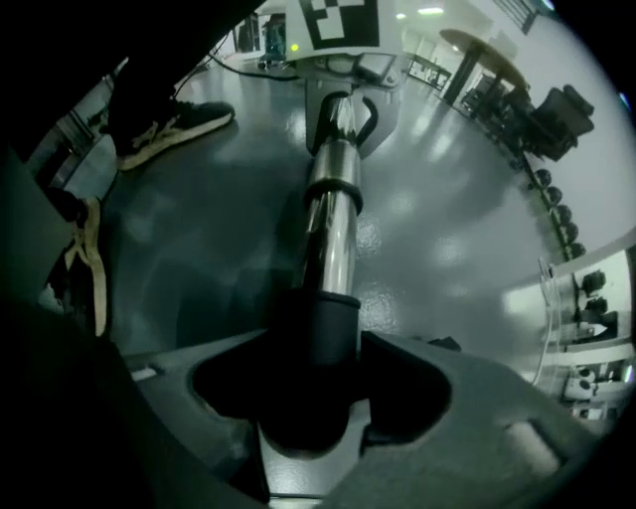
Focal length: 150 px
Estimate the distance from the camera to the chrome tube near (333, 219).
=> The distance between the lens and the chrome tube near (333, 219) is 9.4 cm.
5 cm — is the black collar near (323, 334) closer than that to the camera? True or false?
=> false
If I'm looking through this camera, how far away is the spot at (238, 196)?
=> The spot at (238, 196) has a depth from the camera of 17.0 cm.
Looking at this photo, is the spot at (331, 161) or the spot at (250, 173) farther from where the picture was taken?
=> Of the spot at (331, 161) and the spot at (250, 173), the one sitting further away is the spot at (250, 173).
